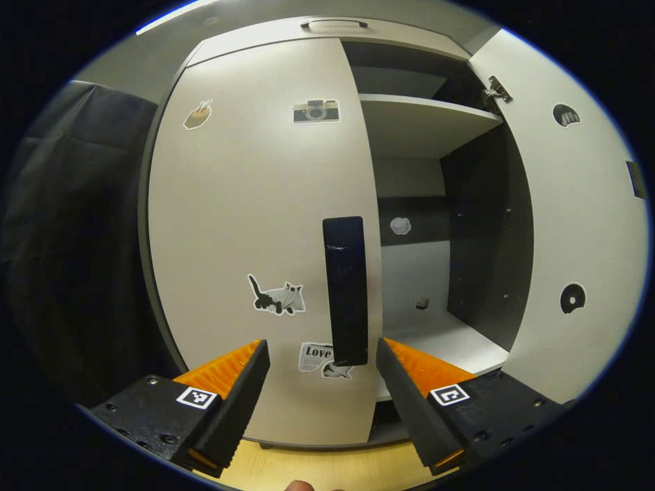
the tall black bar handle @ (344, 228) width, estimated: 29 mm
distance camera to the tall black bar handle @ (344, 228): 155 mm
